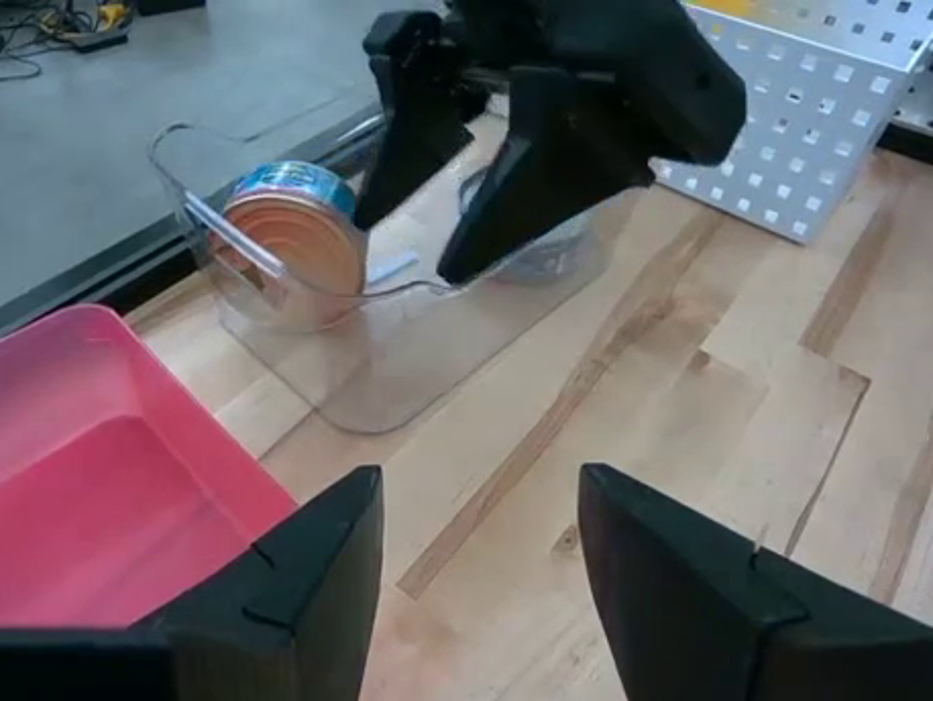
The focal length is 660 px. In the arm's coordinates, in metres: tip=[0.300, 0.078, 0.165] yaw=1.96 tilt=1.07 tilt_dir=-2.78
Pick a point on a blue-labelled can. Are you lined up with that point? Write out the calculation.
Blue-labelled can: at (294, 219)
Going straight down, the gripper lands: below the picture
Offset right in the picture ≈ -0.066 m
Offset up in the picture ≈ 0.197 m
Picture right, in the arm's axes = (cos(yaw), sin(yaw)) = (cos(1.96), sin(1.96)) = (-0.379, 0.925)
Picture up, in the arm's axes = (-sin(yaw), cos(yaw)) = (-0.925, -0.379)
Move = offset right · picture right + offset up · picture up = -0.066 · (-0.379, 0.925) + 0.197 · (-0.925, -0.379) = (-0.157, -0.136) m
Goal = tip + move = (0.300, 0.078) + (-0.157, -0.136) = (0.143, -0.058) m
Distance to move = √((-0.157)² + (-0.136)²) = 0.208 m
Lined up (within 0.02 m)? 0.208 ≥ 0.02, so no
